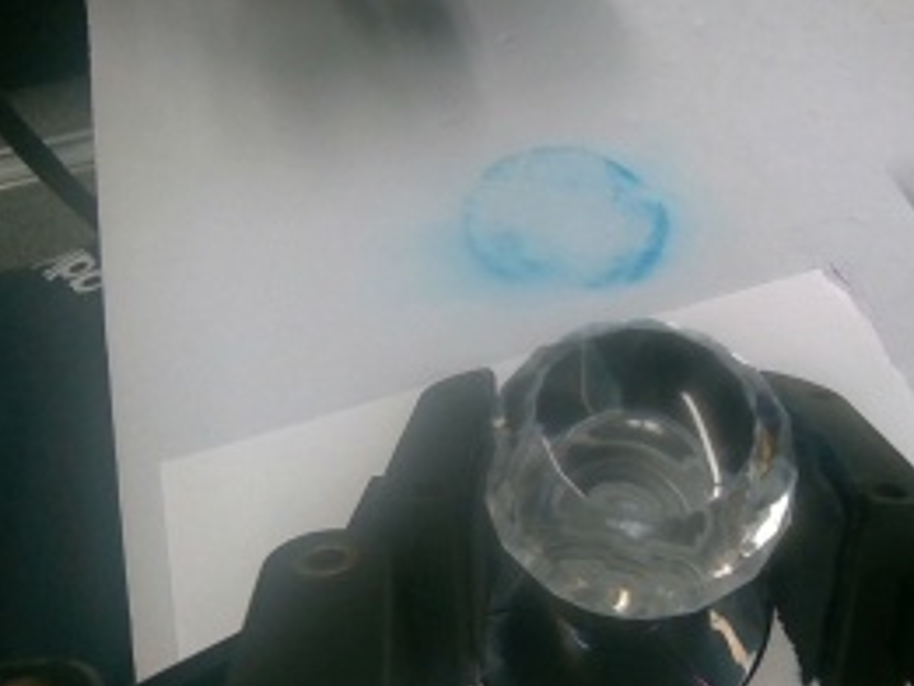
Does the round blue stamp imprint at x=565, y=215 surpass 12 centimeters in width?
No.
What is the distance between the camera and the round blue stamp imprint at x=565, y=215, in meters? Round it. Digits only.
0.18
